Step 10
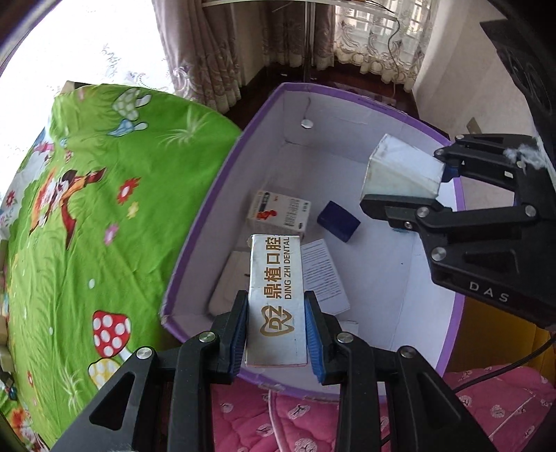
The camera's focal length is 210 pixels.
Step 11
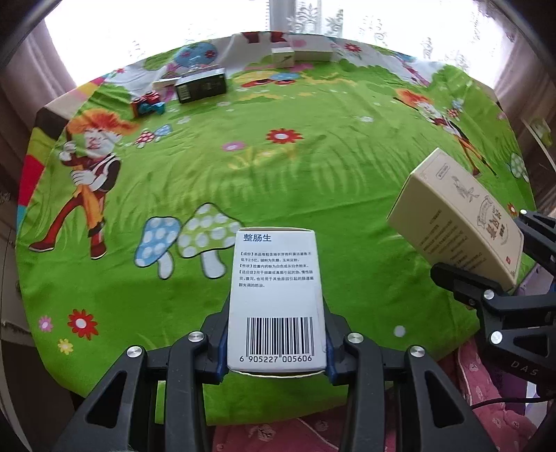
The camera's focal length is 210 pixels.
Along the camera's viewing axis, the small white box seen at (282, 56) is 31.1 cm out.
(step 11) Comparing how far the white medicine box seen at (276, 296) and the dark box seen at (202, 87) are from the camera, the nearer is the white medicine box.
